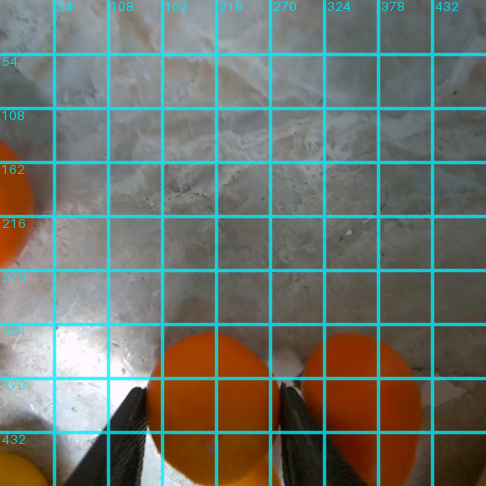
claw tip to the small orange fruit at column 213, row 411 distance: 0.7 inches
